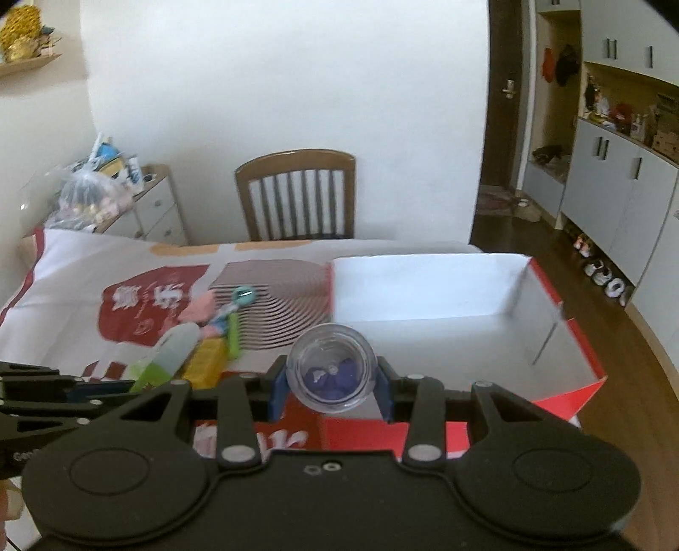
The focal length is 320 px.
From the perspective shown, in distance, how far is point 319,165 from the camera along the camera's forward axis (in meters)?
1.107

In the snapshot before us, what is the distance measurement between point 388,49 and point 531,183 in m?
2.200

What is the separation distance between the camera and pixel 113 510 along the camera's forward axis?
0.033 m

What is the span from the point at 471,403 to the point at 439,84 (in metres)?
1.199

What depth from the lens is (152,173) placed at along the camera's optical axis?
1084 millimetres

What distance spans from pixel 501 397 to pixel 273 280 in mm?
473

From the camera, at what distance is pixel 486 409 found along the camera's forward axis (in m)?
0.072

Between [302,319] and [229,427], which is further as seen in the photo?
[302,319]

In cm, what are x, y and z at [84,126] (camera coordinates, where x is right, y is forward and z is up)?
(-104.5, 87.7, 68.3)

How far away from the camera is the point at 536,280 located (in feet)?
1.153

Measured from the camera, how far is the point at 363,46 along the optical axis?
0.851 m

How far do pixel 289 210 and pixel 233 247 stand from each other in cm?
65.0

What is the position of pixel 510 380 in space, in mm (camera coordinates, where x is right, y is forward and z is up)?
(223, 342, -115)

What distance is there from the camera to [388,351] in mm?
398

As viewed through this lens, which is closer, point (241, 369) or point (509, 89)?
point (241, 369)

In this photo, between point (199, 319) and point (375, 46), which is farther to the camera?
point (375, 46)

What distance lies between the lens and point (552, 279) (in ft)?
5.415
